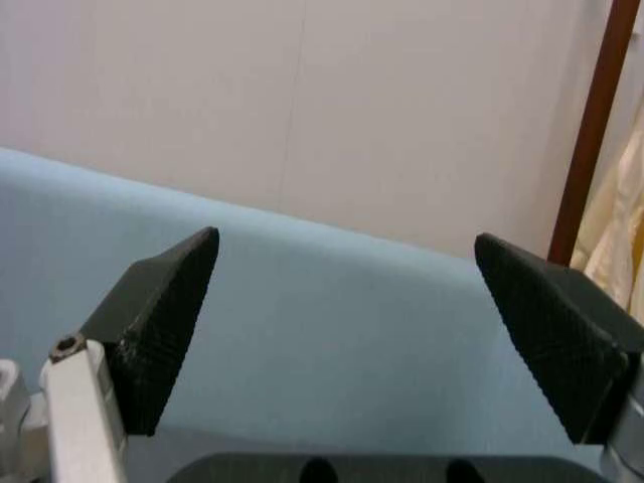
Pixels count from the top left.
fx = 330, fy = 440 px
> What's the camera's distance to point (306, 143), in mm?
Somewhere near 809 millimetres.
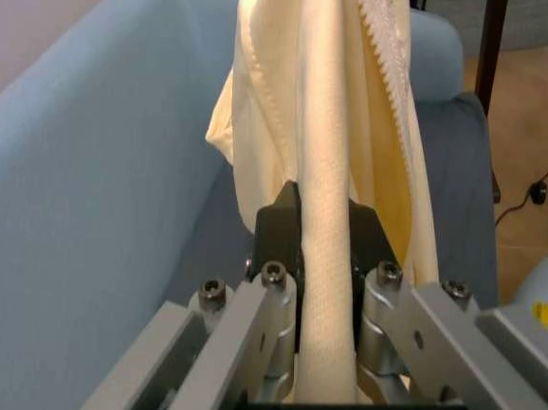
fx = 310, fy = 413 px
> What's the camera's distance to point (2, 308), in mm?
Somewhere near 438 millimetres.
